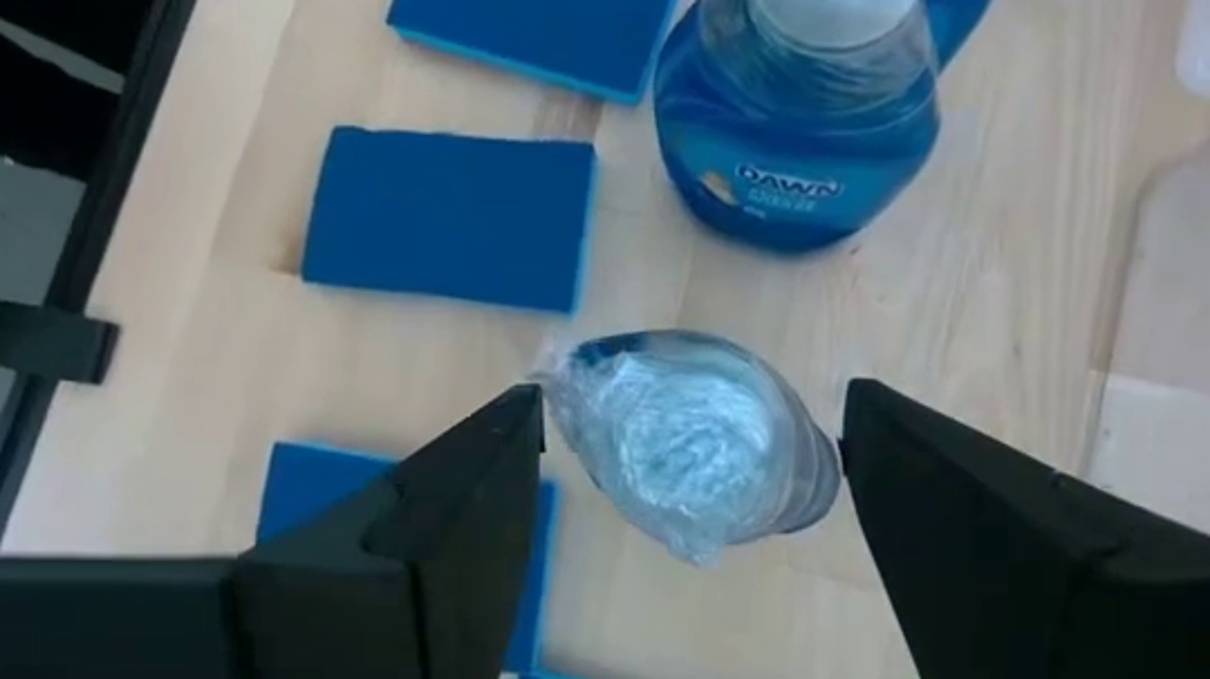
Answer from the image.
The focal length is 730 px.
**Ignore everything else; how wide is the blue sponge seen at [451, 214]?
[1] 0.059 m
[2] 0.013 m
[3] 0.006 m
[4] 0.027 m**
1

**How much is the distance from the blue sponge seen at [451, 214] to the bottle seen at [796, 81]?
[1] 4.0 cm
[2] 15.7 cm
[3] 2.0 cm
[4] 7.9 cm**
2

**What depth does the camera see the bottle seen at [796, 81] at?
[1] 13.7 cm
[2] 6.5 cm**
1

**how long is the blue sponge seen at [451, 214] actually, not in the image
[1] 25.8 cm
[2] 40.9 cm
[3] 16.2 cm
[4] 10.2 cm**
4

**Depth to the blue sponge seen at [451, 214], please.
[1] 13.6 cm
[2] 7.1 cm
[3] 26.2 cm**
3

